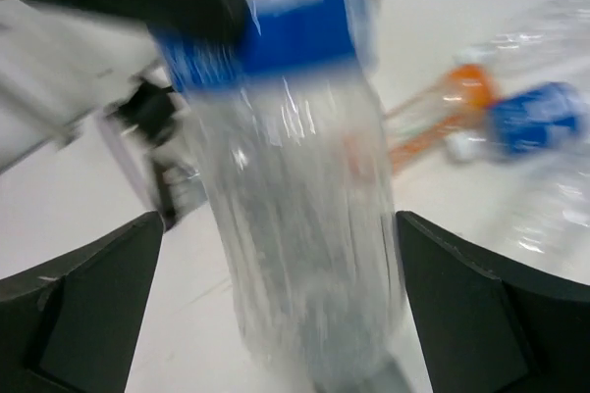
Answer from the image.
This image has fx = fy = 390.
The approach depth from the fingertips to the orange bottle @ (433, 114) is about 23.6 cm.
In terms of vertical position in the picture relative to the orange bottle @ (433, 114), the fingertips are further down.
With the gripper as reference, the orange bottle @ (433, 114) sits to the right.
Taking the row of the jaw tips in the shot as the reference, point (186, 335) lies below it.
